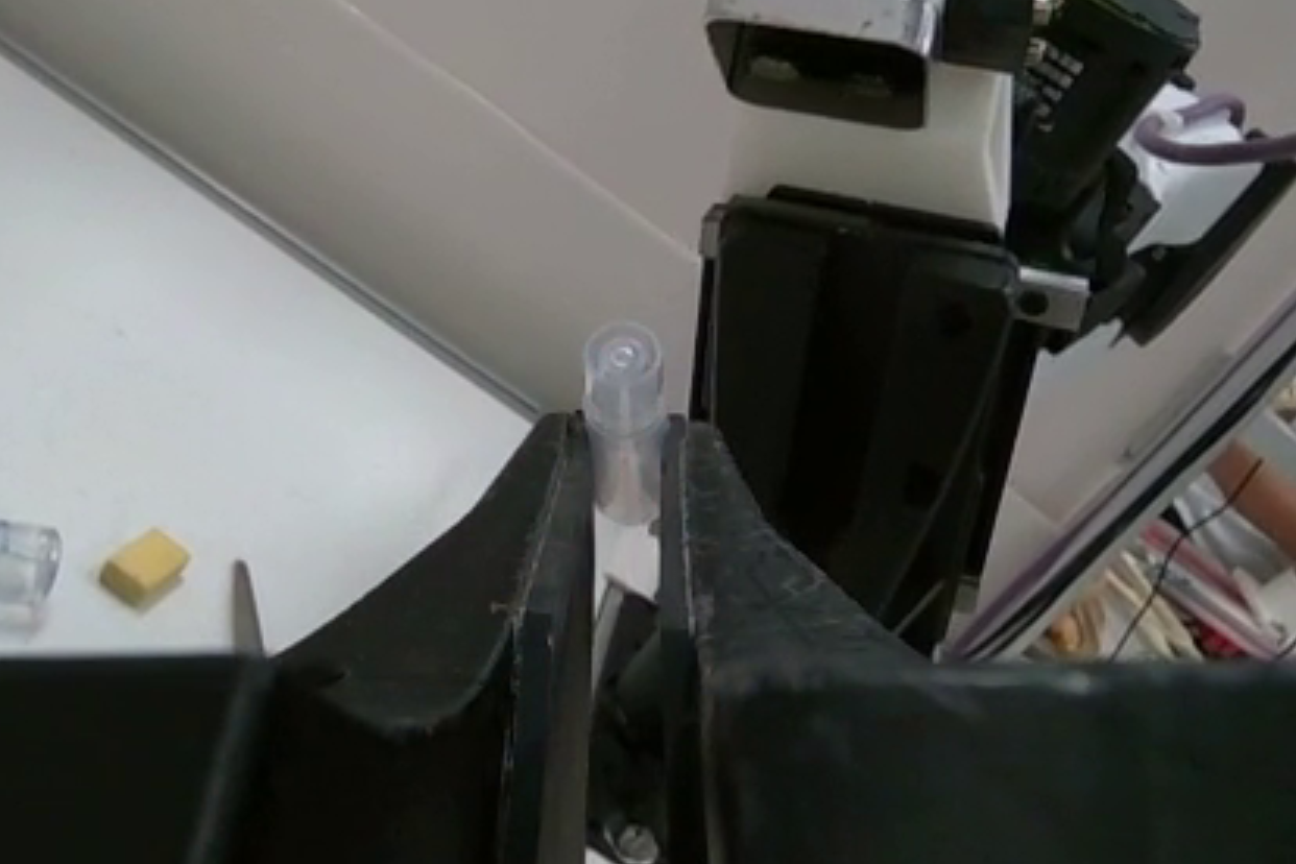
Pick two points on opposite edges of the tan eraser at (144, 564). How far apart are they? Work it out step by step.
Physical size ≈ 3.2 cm
Edge pixels: (116, 594), (171, 538)
Size in the image = √((171 − 116)² + (594 − 538)²) = 78 px
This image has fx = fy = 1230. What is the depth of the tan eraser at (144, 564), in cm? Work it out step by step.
Distance from the camera = focal length × physical size ÷ size in the image = 1230 × 3.2 ÷ 78 = 50.5 cm
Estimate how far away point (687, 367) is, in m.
0.905
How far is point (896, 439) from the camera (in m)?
0.234
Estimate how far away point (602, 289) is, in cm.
89.1
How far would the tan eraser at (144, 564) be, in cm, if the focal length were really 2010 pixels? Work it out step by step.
Distance from the camera = focal length × physical size ÷ size in the image = 2010 × 3.2 ÷ 78 = 82.5 cm
